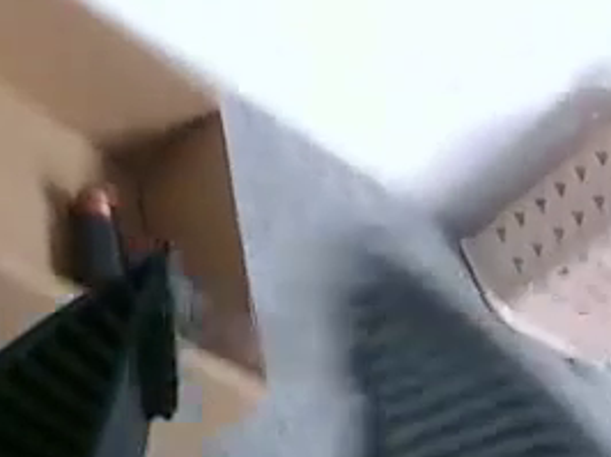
Which lies at a shorter distance from the camera: the spot at pixel column 387, row 88 or the spot at pixel column 263, row 448? Answer: the spot at pixel column 263, row 448
Find the distance between the spot at pixel column 70, row 143 and the spot at pixel column 189, row 40. Roughly is fine. Answer: 14 cm
Checking: how far is the spot at pixel column 70, row 143 from my camera right now? Roughly is fine. Answer: 43 cm
Depth check: which is nearer the camera, the spot at pixel column 189, row 40 or the spot at pixel column 368, row 217? Answer: the spot at pixel column 189, row 40
Which object, the spot at pixel column 235, row 127 or the spot at pixel column 102, row 350, has more distance to the camera? Answer: the spot at pixel column 235, row 127
The spot at pixel column 387, row 88 to the spot at pixel column 235, row 127, how far? Roughly is fine. Answer: 10 cm
Let me check the distance from the spot at pixel column 263, row 448 to the spot at pixel column 102, row 350. Roughly is fine. Answer: 31 cm
